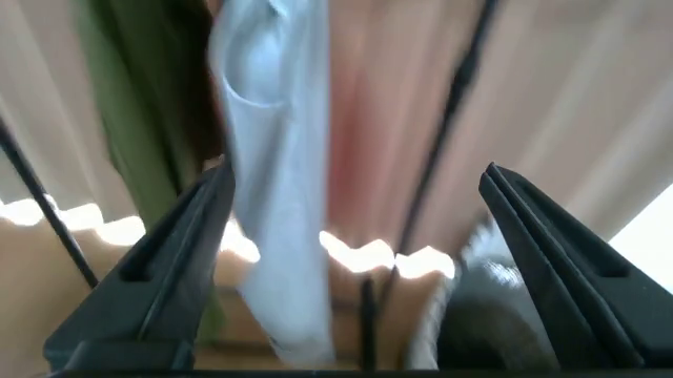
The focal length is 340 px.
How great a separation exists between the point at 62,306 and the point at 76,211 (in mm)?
332

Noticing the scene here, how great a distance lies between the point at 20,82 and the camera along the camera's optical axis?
792mm

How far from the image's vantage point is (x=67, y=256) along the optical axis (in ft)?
3.111

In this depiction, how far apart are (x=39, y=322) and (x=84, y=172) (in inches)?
16.84

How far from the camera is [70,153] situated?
3.152 ft

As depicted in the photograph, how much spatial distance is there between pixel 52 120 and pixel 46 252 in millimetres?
377

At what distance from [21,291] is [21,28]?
2.120 ft

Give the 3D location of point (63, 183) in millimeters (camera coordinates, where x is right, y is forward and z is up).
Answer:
(-821, 1019, 18)

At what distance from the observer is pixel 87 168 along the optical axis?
101.4cm

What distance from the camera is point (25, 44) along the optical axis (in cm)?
74.5

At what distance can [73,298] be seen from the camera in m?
0.877

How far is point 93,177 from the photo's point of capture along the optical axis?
41.02 inches

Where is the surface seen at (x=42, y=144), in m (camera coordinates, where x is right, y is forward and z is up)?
(-0.794, 0.913, 0.122)

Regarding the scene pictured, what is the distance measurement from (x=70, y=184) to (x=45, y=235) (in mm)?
164

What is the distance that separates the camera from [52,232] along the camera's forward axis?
3.267 feet

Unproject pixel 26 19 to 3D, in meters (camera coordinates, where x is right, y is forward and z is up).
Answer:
(-0.643, 0.704, 0.356)

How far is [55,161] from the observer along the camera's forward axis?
95.8 cm
